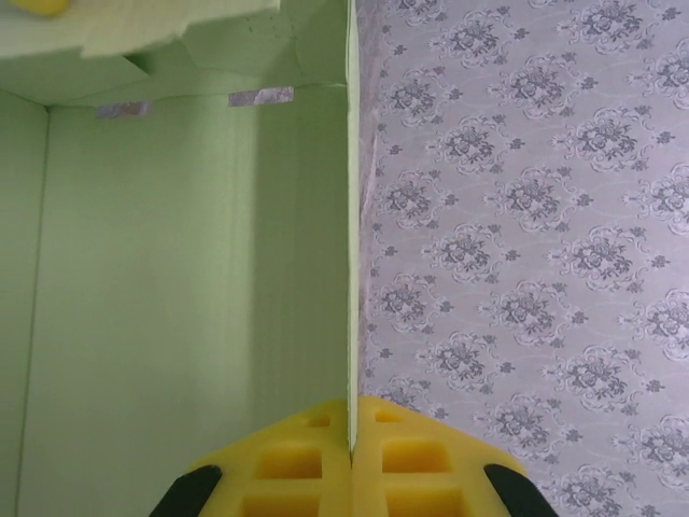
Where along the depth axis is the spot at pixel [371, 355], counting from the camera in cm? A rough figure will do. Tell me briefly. Roughly 49 cm from the viewpoint.
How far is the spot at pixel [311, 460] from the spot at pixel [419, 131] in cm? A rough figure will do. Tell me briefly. Roughly 45 cm.
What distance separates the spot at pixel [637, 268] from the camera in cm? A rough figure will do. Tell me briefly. Maybe 40 cm.
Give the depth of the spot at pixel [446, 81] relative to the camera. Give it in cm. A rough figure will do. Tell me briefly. Close to 46 cm.
